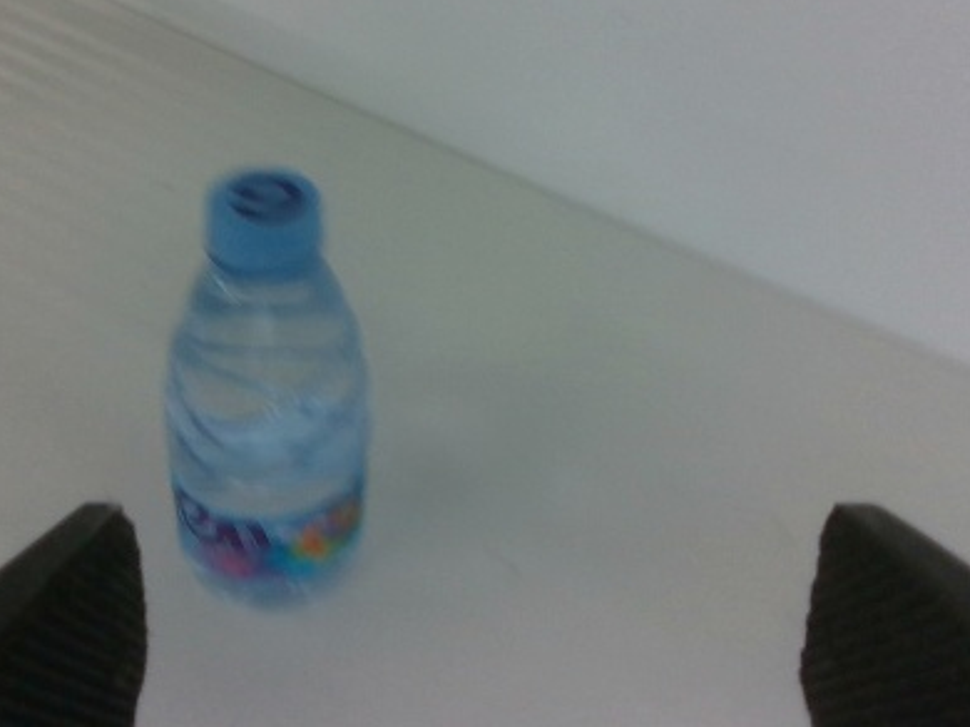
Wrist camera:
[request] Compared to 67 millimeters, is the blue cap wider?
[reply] Nope.
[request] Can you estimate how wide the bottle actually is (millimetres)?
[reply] About 61 millimeters.
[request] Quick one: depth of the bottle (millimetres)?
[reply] About 324 millimeters.
